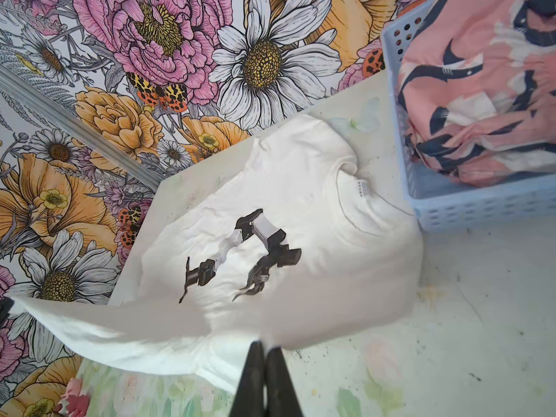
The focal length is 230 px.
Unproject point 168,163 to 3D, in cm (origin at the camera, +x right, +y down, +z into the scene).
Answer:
(-41.2, -15.6, 85.7)

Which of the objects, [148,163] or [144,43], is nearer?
[144,43]

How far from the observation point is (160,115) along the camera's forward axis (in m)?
0.68

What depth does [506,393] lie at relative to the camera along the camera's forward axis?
0.665ft

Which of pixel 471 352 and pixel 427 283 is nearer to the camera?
pixel 471 352

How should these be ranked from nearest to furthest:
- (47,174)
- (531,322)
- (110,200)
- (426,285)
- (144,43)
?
(531,322) < (426,285) < (144,43) < (47,174) < (110,200)

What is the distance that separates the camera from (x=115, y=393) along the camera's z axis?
47.4 cm

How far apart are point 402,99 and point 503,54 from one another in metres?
0.11

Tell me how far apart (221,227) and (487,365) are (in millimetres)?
472

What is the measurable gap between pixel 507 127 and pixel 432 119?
6.9 centimetres

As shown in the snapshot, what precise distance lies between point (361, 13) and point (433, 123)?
267mm

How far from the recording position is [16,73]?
623 millimetres

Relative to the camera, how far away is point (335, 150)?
44.9 centimetres

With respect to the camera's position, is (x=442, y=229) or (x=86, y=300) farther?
(x=86, y=300)

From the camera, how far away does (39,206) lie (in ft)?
2.08

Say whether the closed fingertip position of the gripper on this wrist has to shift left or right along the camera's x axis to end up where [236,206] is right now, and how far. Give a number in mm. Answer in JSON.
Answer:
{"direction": "left", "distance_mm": 94}

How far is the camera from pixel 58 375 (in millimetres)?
590

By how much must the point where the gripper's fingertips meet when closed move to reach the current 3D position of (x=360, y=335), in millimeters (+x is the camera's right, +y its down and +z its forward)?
(104, 89, 189)

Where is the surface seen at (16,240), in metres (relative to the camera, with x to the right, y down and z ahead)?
(-0.704, 0.080, 0.582)

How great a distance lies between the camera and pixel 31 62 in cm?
59.3

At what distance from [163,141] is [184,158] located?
8.1 centimetres

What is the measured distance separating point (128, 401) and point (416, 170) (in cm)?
65.4

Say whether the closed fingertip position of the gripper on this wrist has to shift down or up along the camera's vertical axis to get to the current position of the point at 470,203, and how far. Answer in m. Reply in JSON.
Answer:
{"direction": "up", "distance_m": 0.059}

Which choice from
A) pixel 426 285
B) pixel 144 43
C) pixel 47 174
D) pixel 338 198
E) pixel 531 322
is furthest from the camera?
pixel 47 174

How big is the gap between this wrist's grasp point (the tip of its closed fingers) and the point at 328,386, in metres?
0.24

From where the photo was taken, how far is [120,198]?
82.0cm

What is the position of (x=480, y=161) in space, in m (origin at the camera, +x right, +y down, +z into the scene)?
(0.228, -0.049, 0.281)
